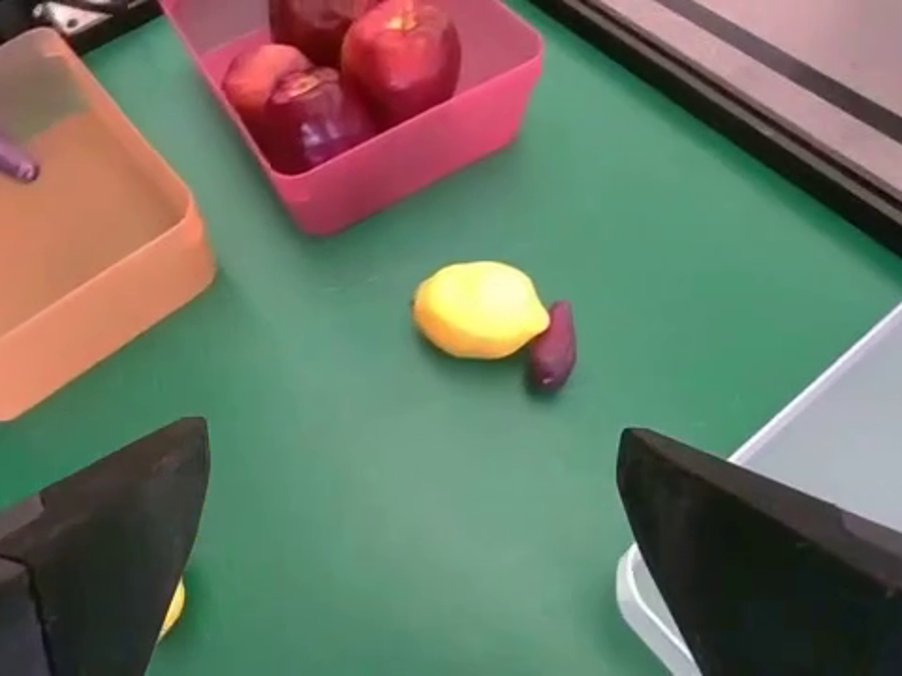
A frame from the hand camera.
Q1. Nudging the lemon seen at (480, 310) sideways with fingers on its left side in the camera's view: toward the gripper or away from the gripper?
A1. Away from the gripper

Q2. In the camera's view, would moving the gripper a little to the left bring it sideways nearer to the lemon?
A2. No

